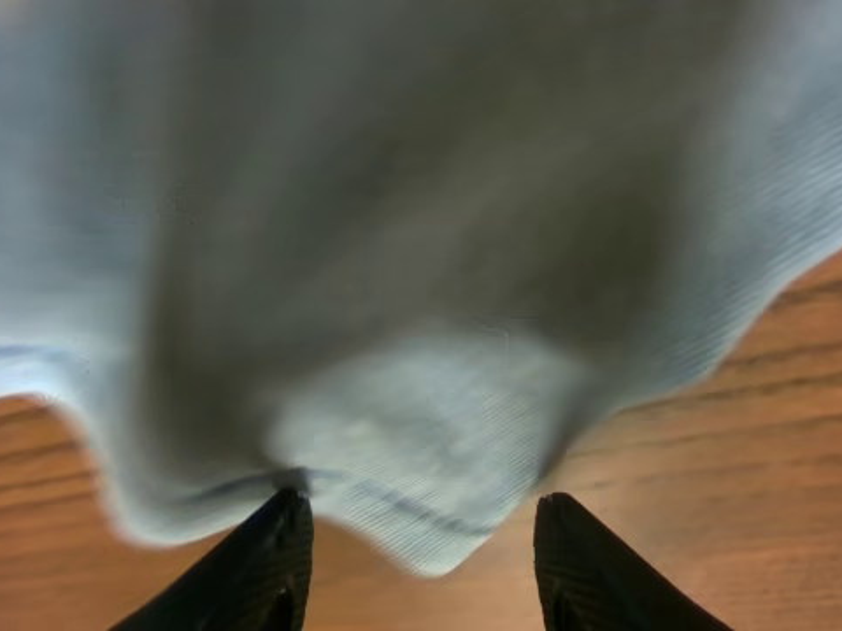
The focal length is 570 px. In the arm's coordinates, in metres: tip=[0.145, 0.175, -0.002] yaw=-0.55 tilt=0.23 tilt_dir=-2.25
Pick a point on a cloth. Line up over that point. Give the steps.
Cloth: at (346, 237)
Where the gripper would land: (421, 482)
Gap right in the image ≈ -0.010 m
Gap up in the image ≈ 0.048 m
Image right, in the arm's axes = (cos(yaw), sin(yaw)) = (cos(-0.55), sin(-0.55)) = (0.853, -0.523)
Image up, in the arm's axes = (-sin(yaw), cos(yaw)) = (0.523, 0.853)
Move = gap right · image right + gap up · image up = -0.010 · (0.853, -0.523) + 0.048 · (0.523, 0.853) = (0.017, 0.046) m
Target = tip + move = (0.145, 0.175) + (0.017, 0.046) = (0.162, 0.221) m
Length of the move = √(0.017² + 0.046²) = 0.049 m
Lined up already (within 0.02 m)? 0.049 ≥ 0.02, so no
